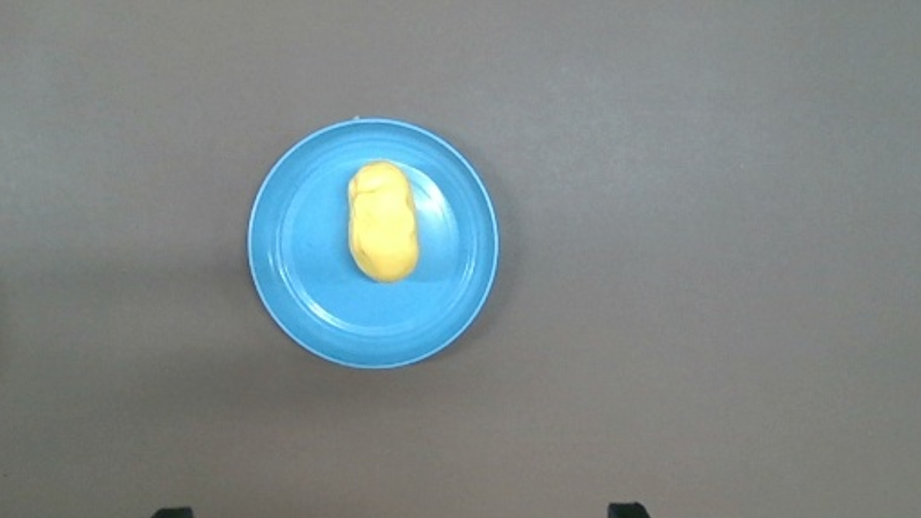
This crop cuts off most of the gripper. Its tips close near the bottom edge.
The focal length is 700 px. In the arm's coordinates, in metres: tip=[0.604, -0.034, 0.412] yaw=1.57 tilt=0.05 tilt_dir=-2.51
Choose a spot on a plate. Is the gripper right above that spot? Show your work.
Plate: at (455, 289)
Going straight down, the gripper lands at: (444, 296)
Gap right in the picture ≈ 0.010 m
Gap up in the picture ≈ 0.005 m
Picture right, in the arm's axes = (cos(yaw), sin(yaw)) = (cos(1.57), sin(1.57)) = (0.001, 1.000)
Picture up, in the arm's axes = (-sin(yaw), cos(yaw)) = (-1.000, 0.001)
Move = gap right × picture right + gap up × picture up = 0.010 × (0.001, 1.000) + 0.005 × (-1.000, 0.001) = (-0.005, 0.010) m
New position = tip + move = (0.604, -0.034) + (-0.005, 0.010) = (0.599, -0.024) m
Length of the move = √((-0.005)² + 0.010²) = 0.011 m
Lined up (within 0.02 m)? 0.011 < 0.02, so yes
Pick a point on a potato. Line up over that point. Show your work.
Potato: at (385, 222)
Going straight down, the gripper lands at: (444, 296)
Gap right in the picture ≈ -0.042 m
Gap up in the picture ≈ 0.061 m
Picture right, in the arm's axes = (cos(yaw), sin(yaw)) = (cos(1.57), sin(1.57)) = (0.001, 1.000)
Picture up, in the arm's axes = (-sin(yaw), cos(yaw)) = (-1.000, 0.001)
Move = gap right × picture right + gap up × picture up = -0.042 × (0.001, 1.000) + 0.061 × (-1.000, 0.001) = (-0.061, -0.042) m
New position = tip + move = (0.604, -0.034) + (-0.061, -0.042) = (0.543, -0.076) m
Length of the move = √((-0.061)² + (-0.042)²) = 0.074 m
Lined up to begin with (within 0.02 m)? 0.074 ≥ 0.02, so no
